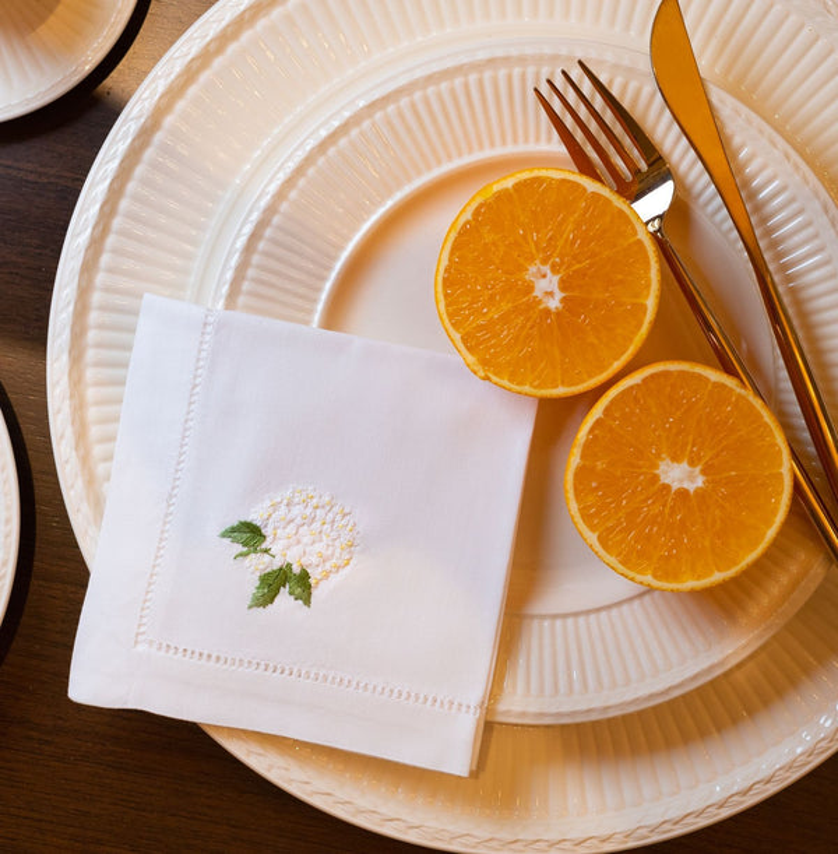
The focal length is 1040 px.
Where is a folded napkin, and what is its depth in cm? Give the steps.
Position in the image: (305, 536)
Opposite edges: (137, 330), (476, 745)
Size in the image = √((476 - 137)² + (745 - 330)²) = 536 px
Actual size ≈ 17.5 cm
Distance = focal length × actual size / size in the image = 1040 × 17.5 / 536 = 34.0 cm
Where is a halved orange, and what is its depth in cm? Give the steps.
Position in the image: (548, 281)
Opposite edges: (545, 396), (548, 169)
Size in the image = √((548 - 545)² + (396 - 169)²) = 227 px
Actual size ≈ 7.1 cm
Distance = focal length × actual size / size in the image = 1040 × 7.1 / 227 = 32.5 cm
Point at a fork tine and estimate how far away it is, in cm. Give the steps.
Position in the image: (590, 140)
Opposite edges: (549, 80), (620, 187)
Size in the image = √((620 - 549)² + (187 - 80)²) = 128 px
Actual size ≈ 4.3 cm
Distance = focal length × actual size / size in the image = 1040 × 4.3 / 128 = 34.9 cm
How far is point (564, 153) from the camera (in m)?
0.35
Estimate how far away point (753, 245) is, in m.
0.34
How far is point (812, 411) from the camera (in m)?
0.34
